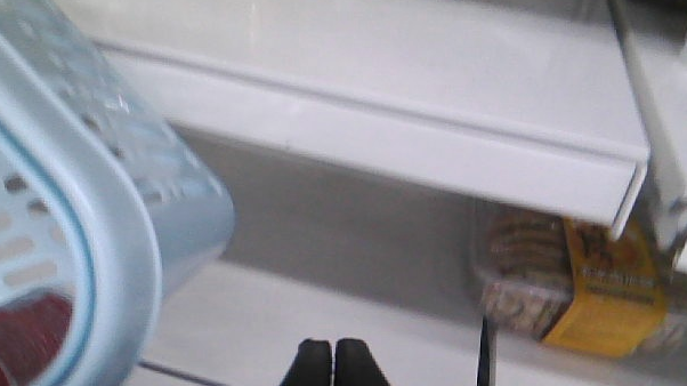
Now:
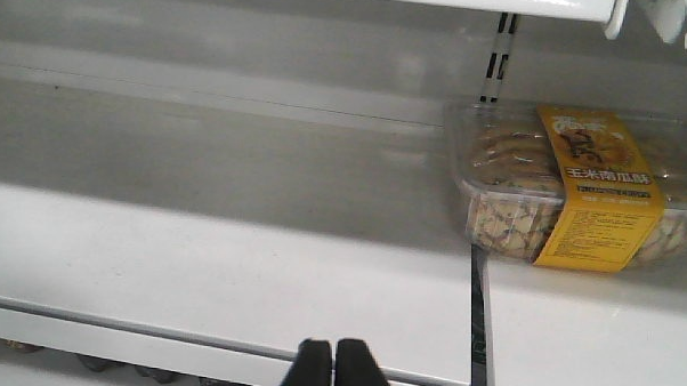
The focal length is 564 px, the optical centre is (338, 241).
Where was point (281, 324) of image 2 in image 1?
hidden
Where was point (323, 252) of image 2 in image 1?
[345, 313]
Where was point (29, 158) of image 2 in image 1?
hidden
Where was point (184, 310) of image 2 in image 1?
[214, 361]
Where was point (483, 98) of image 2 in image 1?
hidden
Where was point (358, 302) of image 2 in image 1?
hidden
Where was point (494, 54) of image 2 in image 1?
hidden
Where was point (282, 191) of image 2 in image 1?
[311, 244]
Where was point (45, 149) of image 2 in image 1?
hidden
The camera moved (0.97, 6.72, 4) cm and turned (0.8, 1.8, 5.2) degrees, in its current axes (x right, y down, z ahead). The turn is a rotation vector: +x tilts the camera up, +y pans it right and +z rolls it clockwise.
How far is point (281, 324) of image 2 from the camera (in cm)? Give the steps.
In image 1: hidden, so can't triangulate
Depth by eye ≈ 44.6 cm
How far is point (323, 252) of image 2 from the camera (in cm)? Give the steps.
In image 1: (345, 313)
Lens distortion: small
Without the rotation = (345, 313) rotated by (-0.8, -1.8, -5.2) degrees = (334, 321)
Disparity in y = 321 − 252 = 69 px
Pixels from centre = 321 − 241 = 80 px
Depth = (focal length × move down − pixels from centre × move ahead) ÷ disparity = (564 × 6.72 − 80 × 4) ÷ 69 = (3790.08 − 320) ÷ 69 = 3470.08 ÷ 69 = 50.3 cm
